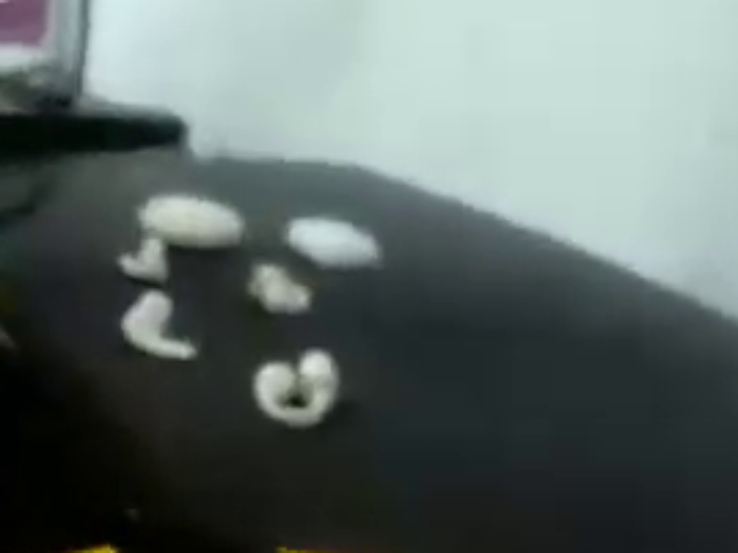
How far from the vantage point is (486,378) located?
0.826 ft

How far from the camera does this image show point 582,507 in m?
0.171

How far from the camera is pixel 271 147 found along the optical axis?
1086 millimetres

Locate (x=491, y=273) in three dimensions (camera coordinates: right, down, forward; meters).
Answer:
(0.091, -0.002, 0.424)

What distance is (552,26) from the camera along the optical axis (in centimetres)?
61.0

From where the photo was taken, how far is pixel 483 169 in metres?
0.719

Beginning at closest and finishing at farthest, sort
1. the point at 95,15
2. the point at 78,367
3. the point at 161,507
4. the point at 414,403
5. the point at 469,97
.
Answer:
the point at 161,507, the point at 78,367, the point at 414,403, the point at 469,97, the point at 95,15

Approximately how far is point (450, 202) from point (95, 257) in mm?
499

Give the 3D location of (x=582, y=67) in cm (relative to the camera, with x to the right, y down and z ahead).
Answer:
(24.8, -22.4, 59.0)

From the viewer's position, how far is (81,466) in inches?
5.49

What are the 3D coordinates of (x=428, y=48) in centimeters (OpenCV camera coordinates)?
(9.5, -31.0, 76.5)

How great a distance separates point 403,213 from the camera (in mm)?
587

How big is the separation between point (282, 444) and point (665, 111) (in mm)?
528

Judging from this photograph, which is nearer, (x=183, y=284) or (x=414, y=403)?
(x=414, y=403)

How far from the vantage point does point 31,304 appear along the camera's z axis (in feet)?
0.756

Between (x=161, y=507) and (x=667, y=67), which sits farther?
(x=667, y=67)

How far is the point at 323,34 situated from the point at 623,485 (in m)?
0.901

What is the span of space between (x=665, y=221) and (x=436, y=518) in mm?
491

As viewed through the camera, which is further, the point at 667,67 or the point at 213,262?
the point at 667,67

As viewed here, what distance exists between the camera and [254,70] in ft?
3.628

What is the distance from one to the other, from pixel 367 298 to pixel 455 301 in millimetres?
59

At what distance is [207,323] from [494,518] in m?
0.150

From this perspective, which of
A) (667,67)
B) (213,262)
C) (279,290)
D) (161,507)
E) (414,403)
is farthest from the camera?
(667,67)
